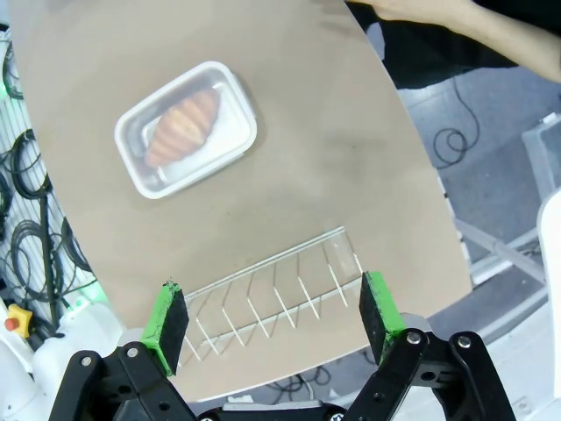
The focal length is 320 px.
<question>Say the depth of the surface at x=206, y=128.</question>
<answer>18.4 in</answer>
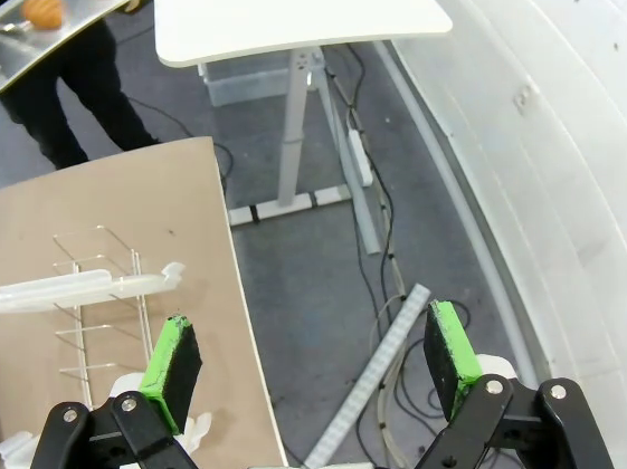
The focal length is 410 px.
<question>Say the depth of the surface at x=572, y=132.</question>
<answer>36.1 in</answer>
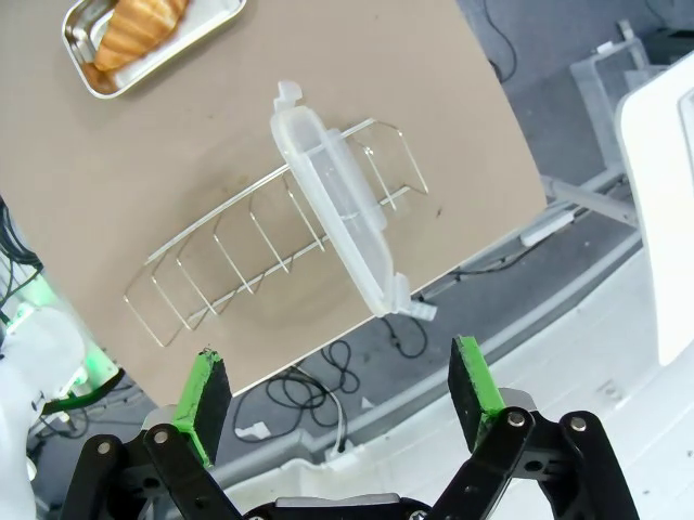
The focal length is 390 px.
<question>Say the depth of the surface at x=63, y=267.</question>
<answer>15.9 in</answer>
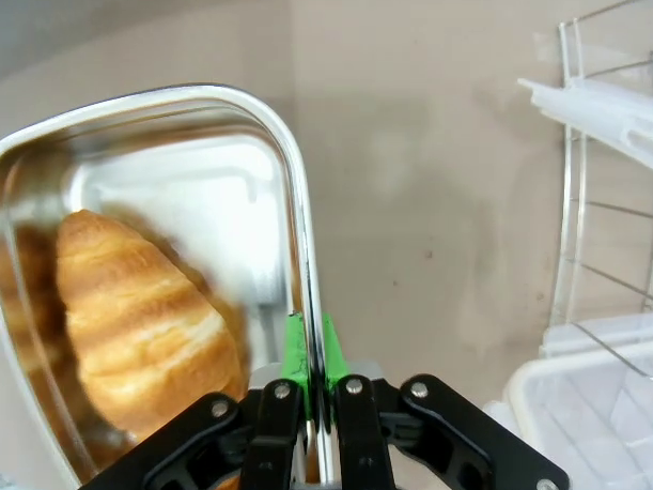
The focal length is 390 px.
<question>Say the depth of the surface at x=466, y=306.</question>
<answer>8.2 in</answer>
